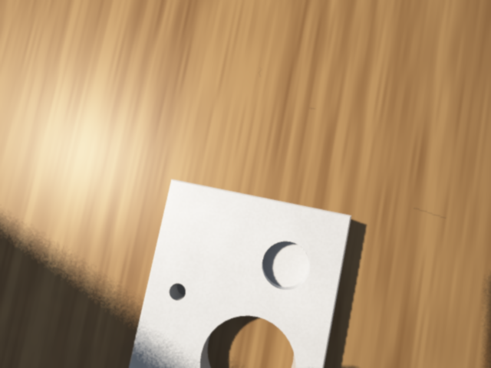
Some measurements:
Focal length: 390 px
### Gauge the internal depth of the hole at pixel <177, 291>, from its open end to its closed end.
~1 cm

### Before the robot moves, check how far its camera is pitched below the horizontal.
~82 degrees

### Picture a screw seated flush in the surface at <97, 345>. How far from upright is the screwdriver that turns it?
~0 degrees

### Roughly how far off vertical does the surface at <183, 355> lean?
~90 degrees

